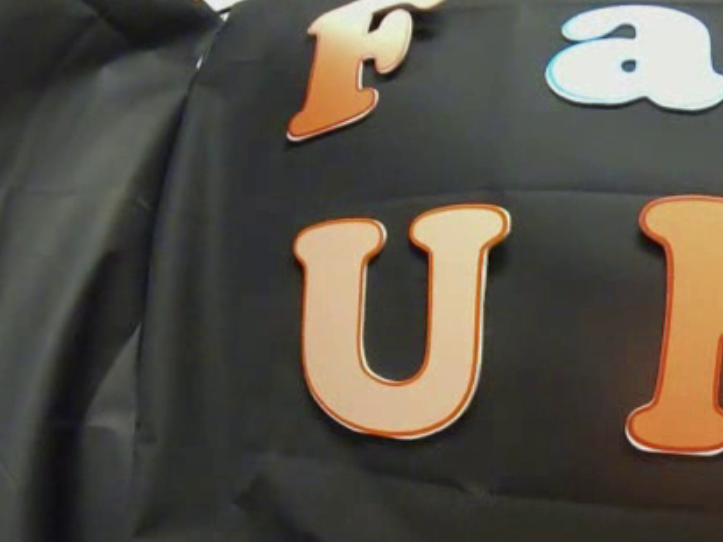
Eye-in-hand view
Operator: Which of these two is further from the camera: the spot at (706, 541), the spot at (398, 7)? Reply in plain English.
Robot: Of the pair the spot at (706, 541) and the spot at (398, 7), the one farther out is the spot at (398, 7).
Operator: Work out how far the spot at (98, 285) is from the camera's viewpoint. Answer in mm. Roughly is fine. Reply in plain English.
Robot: From the viewpoint of this photo, the spot at (98, 285) is 711 mm away.
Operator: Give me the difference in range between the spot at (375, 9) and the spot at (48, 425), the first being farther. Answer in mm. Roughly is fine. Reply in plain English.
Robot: From the camera, the spot at (375, 9) is more distant than the spot at (48, 425) by 184 mm.
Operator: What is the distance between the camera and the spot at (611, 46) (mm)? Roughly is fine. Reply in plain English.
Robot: The distance from the camera to the spot at (611, 46) comes out to 614 mm.
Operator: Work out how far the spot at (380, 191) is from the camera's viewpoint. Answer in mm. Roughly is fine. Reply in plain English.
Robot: The distance from the camera to the spot at (380, 191) comes out to 708 mm.
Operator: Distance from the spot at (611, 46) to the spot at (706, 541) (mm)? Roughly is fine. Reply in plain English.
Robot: The actual distance between the spot at (706, 541) and the spot at (611, 46) is close to 690 mm.
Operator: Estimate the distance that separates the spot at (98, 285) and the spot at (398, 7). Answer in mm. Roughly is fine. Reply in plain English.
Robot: The 3D distance between the spot at (98, 285) and the spot at (398, 7) comes to 605 mm.
